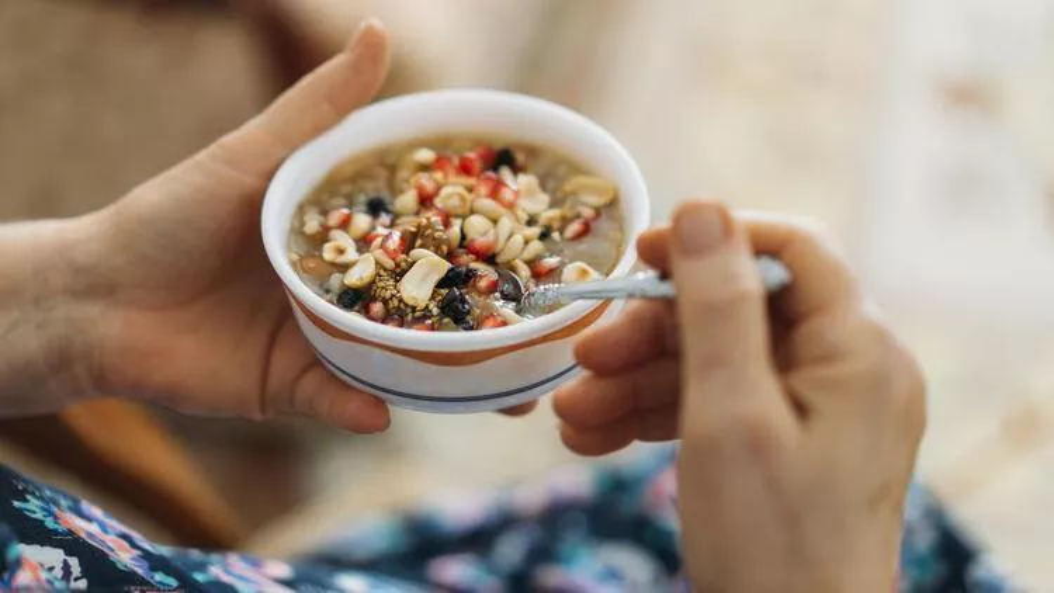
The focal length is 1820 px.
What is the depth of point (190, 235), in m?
0.618
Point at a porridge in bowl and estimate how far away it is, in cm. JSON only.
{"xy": [453, 231], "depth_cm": 58.6}
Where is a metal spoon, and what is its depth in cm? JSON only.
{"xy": [614, 287], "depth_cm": 51.5}
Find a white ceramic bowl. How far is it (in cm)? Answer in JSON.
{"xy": [449, 353], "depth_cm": 54.1}
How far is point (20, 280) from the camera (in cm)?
62.3
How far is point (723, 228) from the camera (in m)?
0.462
